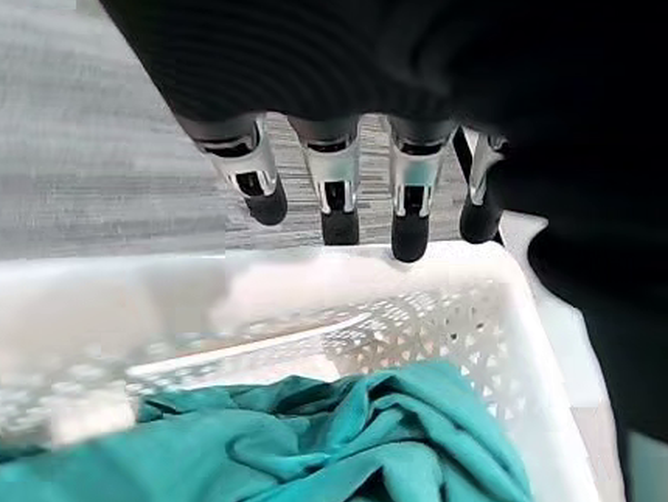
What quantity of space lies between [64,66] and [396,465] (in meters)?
0.626

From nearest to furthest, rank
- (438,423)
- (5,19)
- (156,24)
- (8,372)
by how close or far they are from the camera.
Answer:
1. (156,24)
2. (8,372)
3. (438,423)
4. (5,19)

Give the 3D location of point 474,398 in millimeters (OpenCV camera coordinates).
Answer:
(69, 73, 228)

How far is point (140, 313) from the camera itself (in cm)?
16.9

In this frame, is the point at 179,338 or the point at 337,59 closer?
the point at 337,59

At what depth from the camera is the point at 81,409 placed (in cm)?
17.3

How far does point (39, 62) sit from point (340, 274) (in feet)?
1.845

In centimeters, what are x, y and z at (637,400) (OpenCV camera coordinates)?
(4.3, 2.1, 6.4)

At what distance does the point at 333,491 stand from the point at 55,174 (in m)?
0.529

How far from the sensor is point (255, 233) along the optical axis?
72.6 cm

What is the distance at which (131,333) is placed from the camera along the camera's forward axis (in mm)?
169

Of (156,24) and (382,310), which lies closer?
(156,24)

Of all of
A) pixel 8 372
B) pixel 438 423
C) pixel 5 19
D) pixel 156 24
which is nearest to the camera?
pixel 156 24

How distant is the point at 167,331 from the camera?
17.6 centimetres

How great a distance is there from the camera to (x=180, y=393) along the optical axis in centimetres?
19.7

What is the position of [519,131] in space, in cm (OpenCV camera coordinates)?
(2.4, -1.5, 6.2)

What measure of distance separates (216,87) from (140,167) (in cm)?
60.0

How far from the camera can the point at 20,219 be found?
54.7 centimetres

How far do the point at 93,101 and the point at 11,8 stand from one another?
11.7 cm

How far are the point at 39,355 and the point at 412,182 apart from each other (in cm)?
12.4

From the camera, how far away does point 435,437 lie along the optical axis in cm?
20.7

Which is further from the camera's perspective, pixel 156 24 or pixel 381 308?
pixel 381 308

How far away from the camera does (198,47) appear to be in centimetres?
8.1
